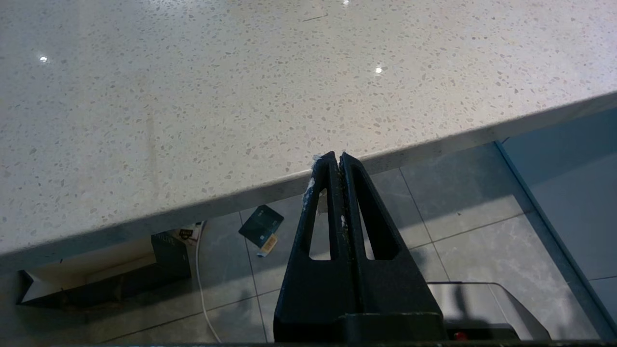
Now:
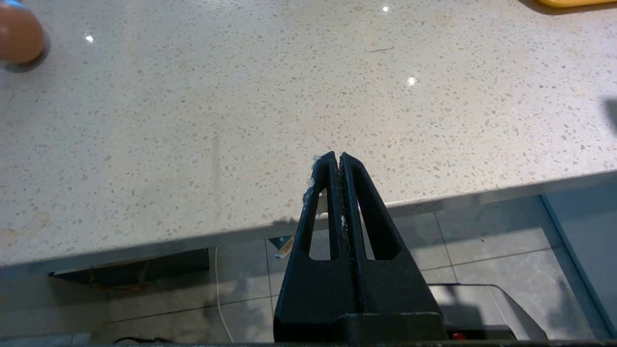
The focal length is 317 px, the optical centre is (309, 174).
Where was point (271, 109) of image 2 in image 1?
[205, 85]
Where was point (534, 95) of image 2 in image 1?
[468, 47]
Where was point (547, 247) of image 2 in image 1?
[520, 213]
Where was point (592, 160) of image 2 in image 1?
[525, 102]
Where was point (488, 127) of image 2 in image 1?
[425, 81]
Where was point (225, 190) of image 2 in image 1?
[162, 170]
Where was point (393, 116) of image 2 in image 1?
[330, 79]
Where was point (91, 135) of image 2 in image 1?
[13, 130]
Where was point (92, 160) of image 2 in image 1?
[15, 155]
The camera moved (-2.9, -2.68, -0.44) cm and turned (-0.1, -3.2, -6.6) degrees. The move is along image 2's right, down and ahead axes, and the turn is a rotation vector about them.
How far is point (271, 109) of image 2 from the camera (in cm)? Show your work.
In image 1: (205, 85)
Lens distortion: small
With the camera's turn undone = (205, 85) rotated by (0.1, 3.2, 6.6) degrees = (235, 76)
Parallax in x = 235 - 271 = -36 px
Pixels from centre = 235 - 309 = -74 px
Depth = (focal length * move right - pixels from centre * move ahead) / parallax = (317 * (-2.9) - (-74) * (-0.44)) / (-36) = (-919.3 - 32.56) / (-36) = -951.86 / (-36) = 26.4 cm
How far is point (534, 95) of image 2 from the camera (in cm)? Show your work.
In image 1: (468, 47)
Lens distortion: small
With the camera's turn undone = (468, 47) rotated by (0.1, 3.2, 6.6) degrees = (505, 63)
Parallax in y = 63 - 95 = -32 px
Pixels from centre = 63 - 174 = -111 px
Depth = (focal length * move down - pixels from centre * move ahead) / parallax = (317 * (-2.68) - (-111) * (-0.44)) / (-32) = (-849.56 - 48.84) / (-32) = -898.4 / (-32) = 28.1 cm
